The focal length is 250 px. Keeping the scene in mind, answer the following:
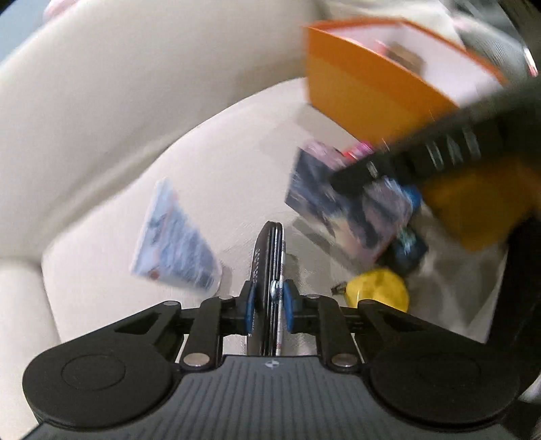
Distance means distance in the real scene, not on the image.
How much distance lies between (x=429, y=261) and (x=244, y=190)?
20.7 cm

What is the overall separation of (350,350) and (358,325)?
2.7 centimetres

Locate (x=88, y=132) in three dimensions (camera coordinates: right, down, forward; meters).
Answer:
(-0.262, -0.129, 0.271)

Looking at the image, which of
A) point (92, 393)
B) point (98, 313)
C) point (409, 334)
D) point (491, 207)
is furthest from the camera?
point (98, 313)

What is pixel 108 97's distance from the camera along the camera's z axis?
266 millimetres

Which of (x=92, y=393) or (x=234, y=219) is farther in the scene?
(x=234, y=219)

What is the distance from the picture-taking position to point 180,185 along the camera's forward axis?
29.4 centimetres

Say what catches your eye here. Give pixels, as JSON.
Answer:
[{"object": "thin dark folding knife", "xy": [269, 257]}]

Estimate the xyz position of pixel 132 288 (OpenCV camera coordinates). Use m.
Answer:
(-0.151, 0.070, 0.235)

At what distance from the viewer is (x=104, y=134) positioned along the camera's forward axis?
28.8 centimetres

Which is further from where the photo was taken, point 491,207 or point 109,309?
point 109,309

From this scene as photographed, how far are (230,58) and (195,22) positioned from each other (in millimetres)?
86

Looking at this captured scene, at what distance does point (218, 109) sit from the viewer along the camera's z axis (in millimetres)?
375

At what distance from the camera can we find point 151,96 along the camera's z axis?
30.3cm

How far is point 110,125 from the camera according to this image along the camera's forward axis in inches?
11.30

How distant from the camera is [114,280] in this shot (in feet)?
0.80

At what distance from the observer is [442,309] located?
0.631ft

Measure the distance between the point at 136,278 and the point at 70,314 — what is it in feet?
0.40
